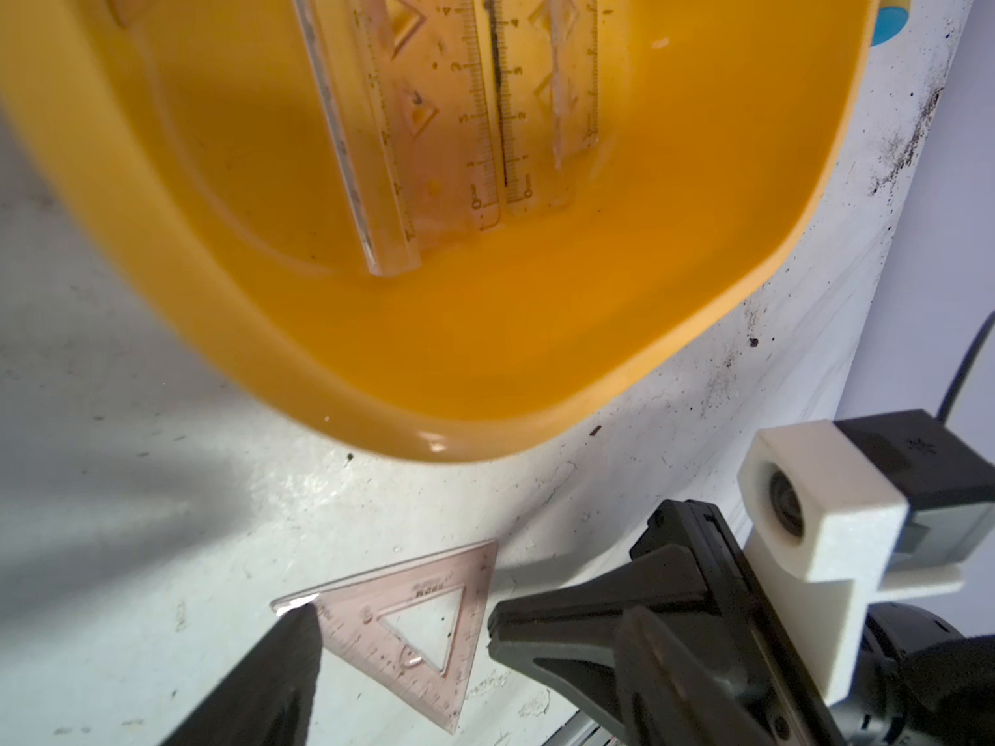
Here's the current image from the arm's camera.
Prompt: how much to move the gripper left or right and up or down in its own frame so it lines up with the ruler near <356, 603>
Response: Left by 38mm; down by 33mm.

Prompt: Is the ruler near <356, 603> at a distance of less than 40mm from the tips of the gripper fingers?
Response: No.

